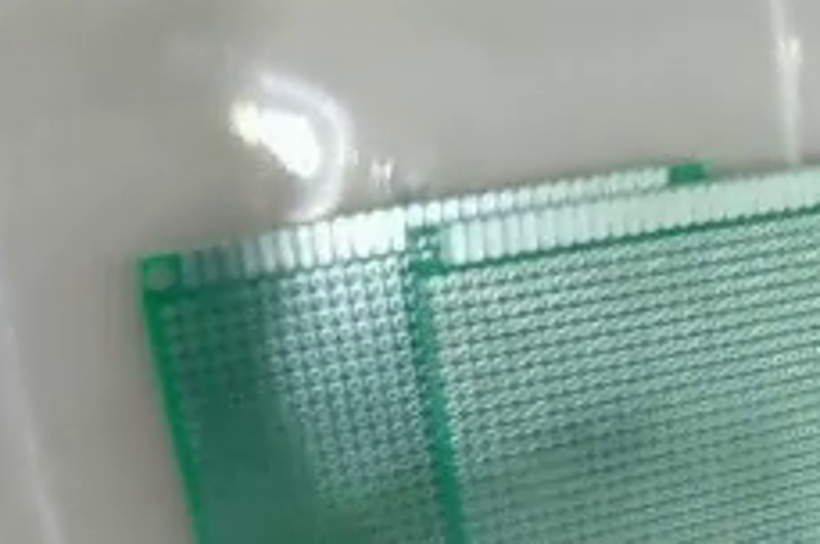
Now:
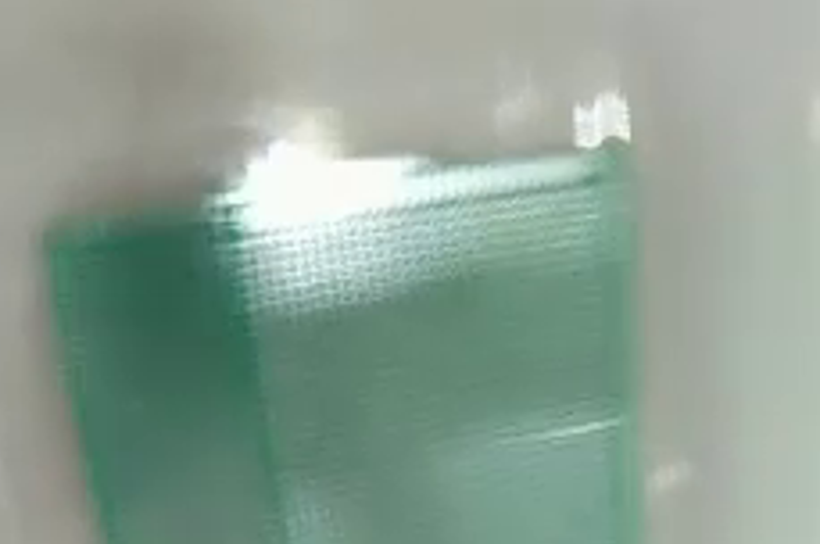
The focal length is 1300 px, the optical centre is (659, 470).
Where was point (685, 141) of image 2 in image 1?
out of view
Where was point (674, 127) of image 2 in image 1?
out of view
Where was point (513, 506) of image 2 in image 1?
out of view
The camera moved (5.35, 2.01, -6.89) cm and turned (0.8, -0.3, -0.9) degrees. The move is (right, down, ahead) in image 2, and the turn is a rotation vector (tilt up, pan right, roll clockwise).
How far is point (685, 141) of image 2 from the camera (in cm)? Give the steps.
Match in image 1: out of view, so can't triangulate
Depth ≈ 27.2 cm
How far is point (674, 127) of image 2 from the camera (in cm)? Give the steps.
Match in image 1: out of view, so can't triangulate
Depth ≈ 27.0 cm
